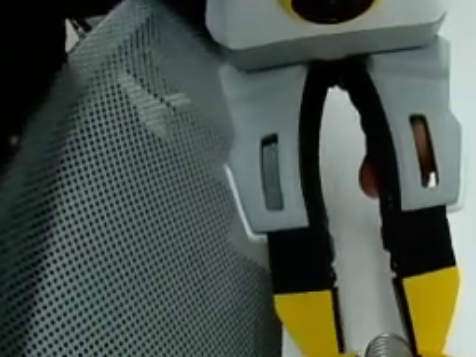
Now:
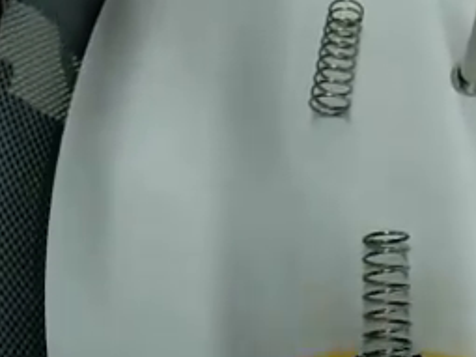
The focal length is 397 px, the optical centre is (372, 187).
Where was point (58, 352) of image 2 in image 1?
out of view
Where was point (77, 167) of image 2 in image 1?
hidden
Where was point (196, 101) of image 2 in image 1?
hidden
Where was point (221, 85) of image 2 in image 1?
hidden
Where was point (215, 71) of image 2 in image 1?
hidden
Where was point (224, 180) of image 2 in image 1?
hidden
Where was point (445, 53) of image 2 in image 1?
out of view
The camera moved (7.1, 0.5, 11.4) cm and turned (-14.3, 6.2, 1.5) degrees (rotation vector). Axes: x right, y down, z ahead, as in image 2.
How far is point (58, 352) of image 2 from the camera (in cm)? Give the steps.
Same point in image 1: out of view, so can't triangulate
Depth ≈ 11.9 cm
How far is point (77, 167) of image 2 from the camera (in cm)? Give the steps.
Same point in image 1: hidden, so can't triangulate
Depth ≈ 14.7 cm
